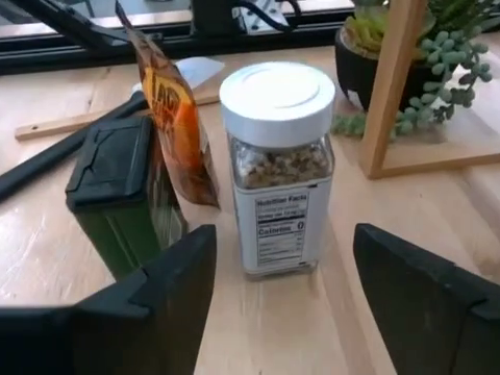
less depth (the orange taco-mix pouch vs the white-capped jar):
the white-capped jar
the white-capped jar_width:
4.2 cm
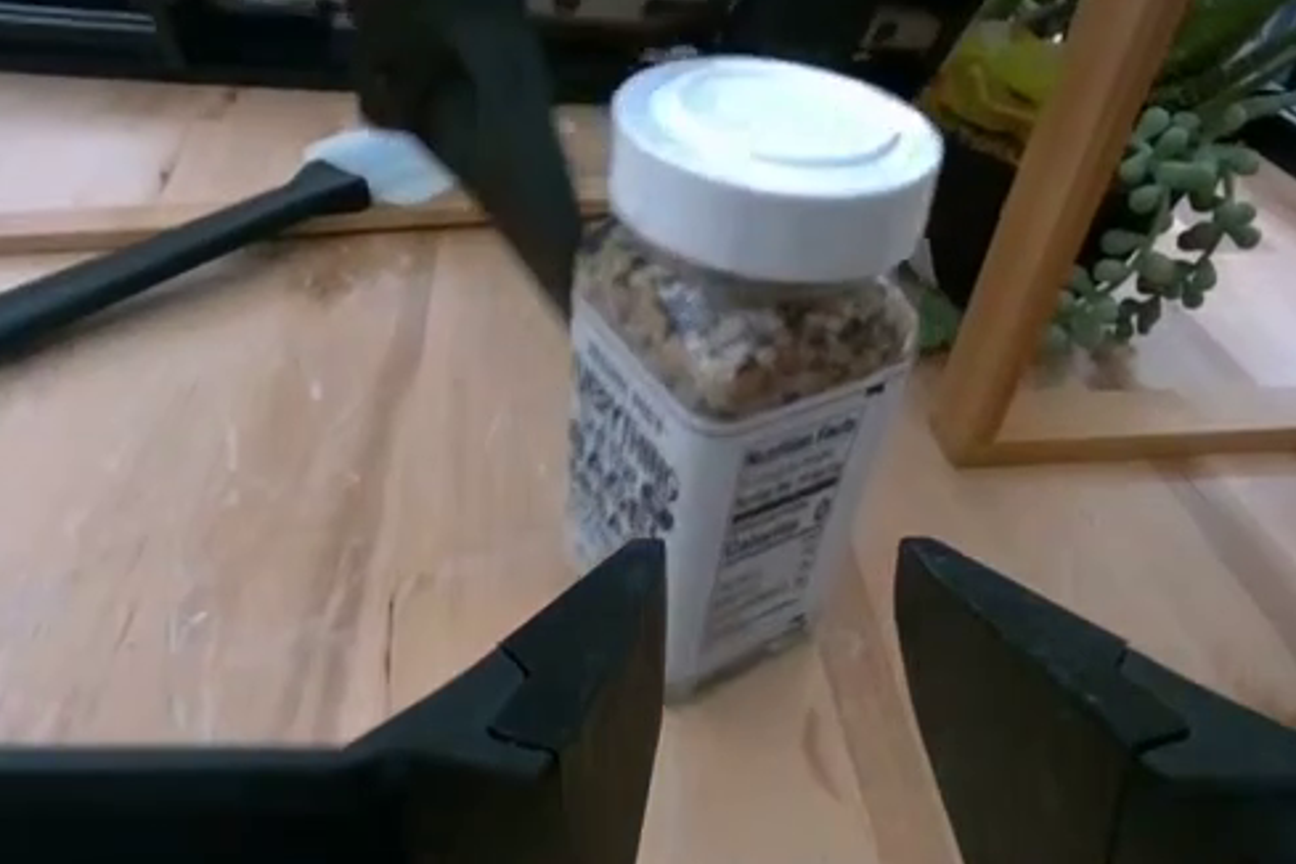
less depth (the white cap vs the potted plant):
the white cap
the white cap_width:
4.4 cm
